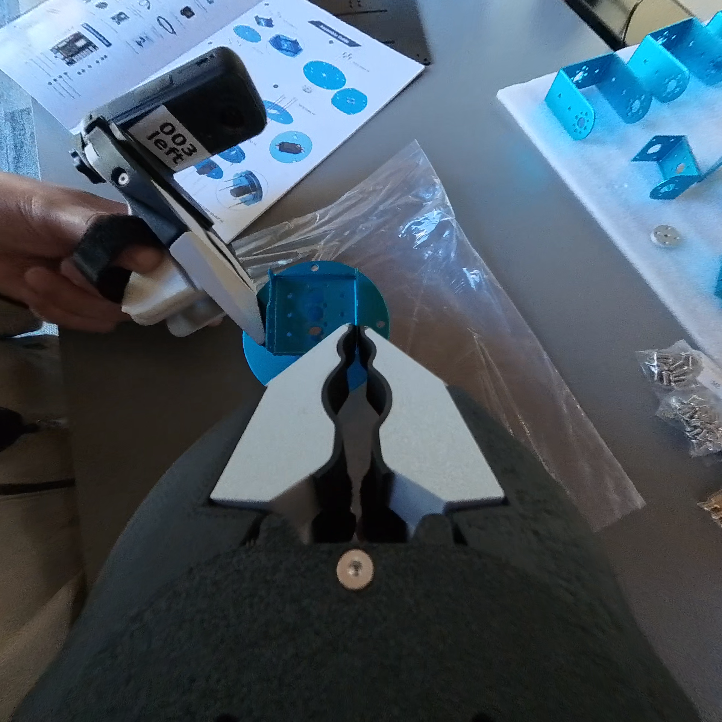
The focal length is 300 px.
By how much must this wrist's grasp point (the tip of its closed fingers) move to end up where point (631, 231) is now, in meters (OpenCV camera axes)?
(0.223, -0.091, 0.096)

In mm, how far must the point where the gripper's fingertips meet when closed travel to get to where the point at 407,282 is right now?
107

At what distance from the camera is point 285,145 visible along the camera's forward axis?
0.285 meters

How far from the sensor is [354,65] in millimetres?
315

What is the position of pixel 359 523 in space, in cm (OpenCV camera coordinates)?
(-0.1, 10.3, 19.2)

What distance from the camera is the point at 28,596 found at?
0.167m

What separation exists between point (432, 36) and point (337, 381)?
1.422ft

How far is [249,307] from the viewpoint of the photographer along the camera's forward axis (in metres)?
0.160

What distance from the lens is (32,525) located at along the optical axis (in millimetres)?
182

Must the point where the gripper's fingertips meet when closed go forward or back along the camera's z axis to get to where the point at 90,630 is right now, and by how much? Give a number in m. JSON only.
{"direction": "back", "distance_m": 0.106}

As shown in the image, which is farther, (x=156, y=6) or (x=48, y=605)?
(x=156, y=6)

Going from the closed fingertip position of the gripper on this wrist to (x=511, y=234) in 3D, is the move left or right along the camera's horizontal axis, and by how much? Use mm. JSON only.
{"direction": "right", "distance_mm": 127}

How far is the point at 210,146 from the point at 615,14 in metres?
0.470

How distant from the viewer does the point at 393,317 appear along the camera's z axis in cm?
23.3

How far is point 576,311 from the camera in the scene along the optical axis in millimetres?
232

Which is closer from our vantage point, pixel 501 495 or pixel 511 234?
pixel 501 495

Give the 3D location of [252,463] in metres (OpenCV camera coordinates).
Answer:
(-0.026, 0.024, 0.072)

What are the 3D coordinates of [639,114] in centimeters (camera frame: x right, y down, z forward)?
(24.8, -21.9, 26.9)

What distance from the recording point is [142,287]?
0.161 meters

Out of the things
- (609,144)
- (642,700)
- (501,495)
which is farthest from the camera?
(609,144)

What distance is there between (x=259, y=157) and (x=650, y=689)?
0.361m

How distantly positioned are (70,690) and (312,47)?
470 mm

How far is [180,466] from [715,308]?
0.351 m

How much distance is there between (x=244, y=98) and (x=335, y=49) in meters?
0.216

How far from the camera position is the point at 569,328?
228 millimetres

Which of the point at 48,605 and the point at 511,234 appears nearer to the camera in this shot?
the point at 48,605

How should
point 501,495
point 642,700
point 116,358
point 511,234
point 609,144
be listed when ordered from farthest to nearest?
1. point 609,144
2. point 511,234
3. point 116,358
4. point 501,495
5. point 642,700
